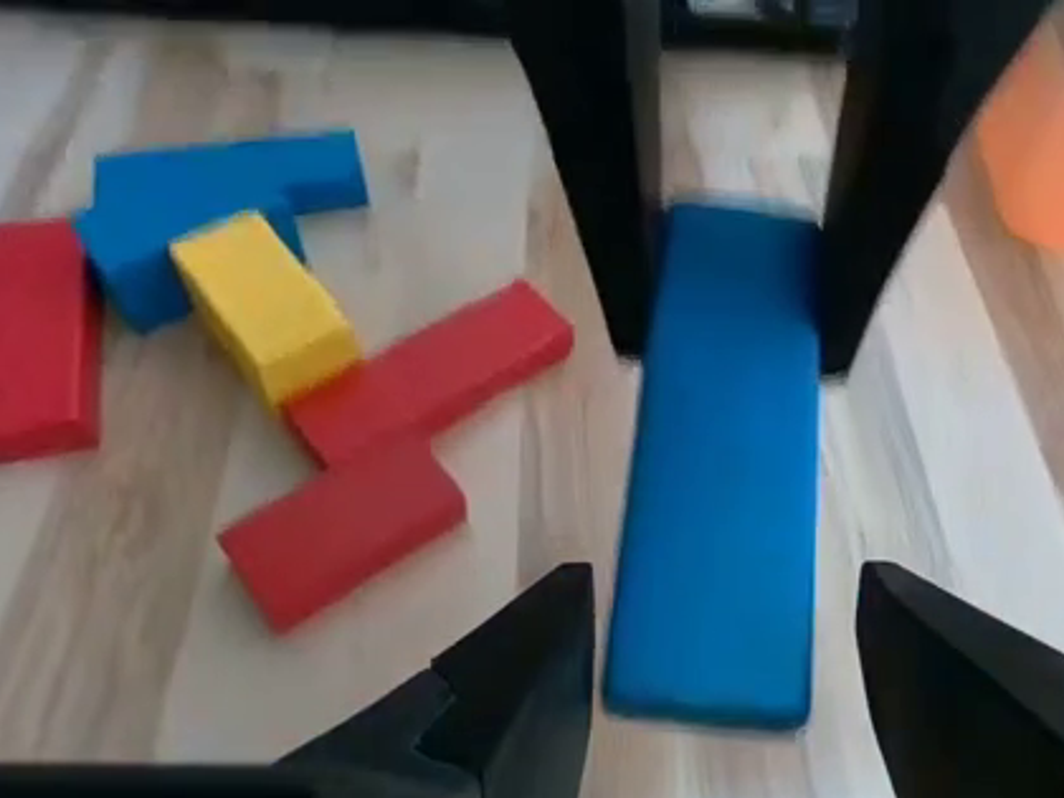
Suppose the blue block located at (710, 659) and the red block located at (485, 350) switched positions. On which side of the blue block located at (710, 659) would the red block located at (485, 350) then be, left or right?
right
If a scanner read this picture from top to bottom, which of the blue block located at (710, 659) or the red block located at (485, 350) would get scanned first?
the red block
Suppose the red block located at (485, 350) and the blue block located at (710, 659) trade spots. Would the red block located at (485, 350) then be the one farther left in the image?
no
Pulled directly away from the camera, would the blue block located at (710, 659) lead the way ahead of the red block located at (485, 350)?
no
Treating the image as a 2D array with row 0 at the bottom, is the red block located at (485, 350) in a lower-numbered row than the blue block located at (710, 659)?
no
